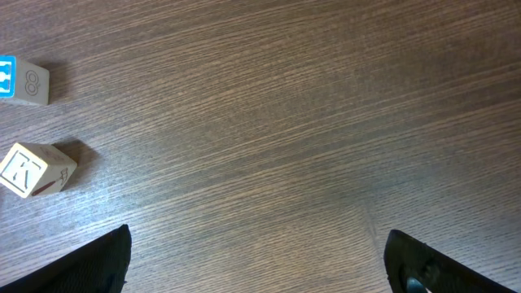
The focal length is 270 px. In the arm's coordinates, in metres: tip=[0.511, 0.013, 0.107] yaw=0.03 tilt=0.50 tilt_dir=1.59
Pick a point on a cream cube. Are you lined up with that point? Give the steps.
Cream cube: pixel (37, 167)
Spot straight below the gripper: (257, 199)
Gap right in the picture ≈ -0.156 m
Gap up in the picture ≈ 0.026 m
Picture right, in the arm's axes = (cos(yaw), sin(yaw)) = (cos(0.03), sin(0.03)) = (1.000, 0.030)
Picture up, in the arm's axes = (-sin(yaw), cos(yaw)) = (-0.030, 1.000)
Move = gap right × picture right + gap up × picture up = -0.156 × (1.000, 0.030) + 0.026 × (-0.030, 1.000) = (-0.157, 0.021) m
New position = tip + move = (0.511, 0.013) + (-0.157, 0.021) = (0.354, 0.034) m
Length of the move = √((-0.157)² + 0.021²) = 0.158 m
Lined up (within 0.02 m)? 0.158 ≥ 0.02, so no
